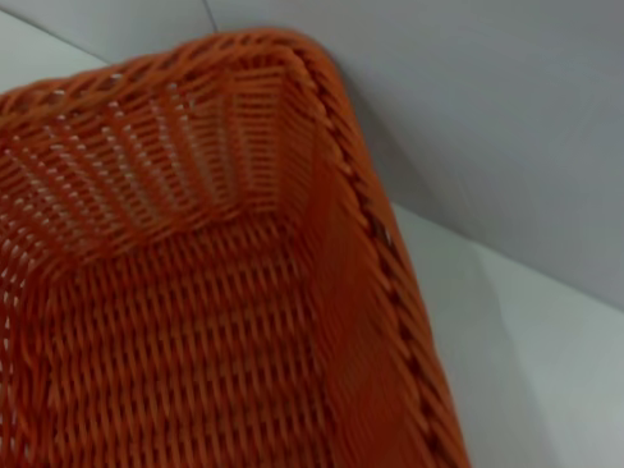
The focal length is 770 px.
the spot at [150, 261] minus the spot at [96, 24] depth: -0.07 meters
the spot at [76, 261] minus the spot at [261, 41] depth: 0.07 meters
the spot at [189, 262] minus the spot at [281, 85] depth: 0.06 meters
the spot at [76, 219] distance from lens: 0.37 meters
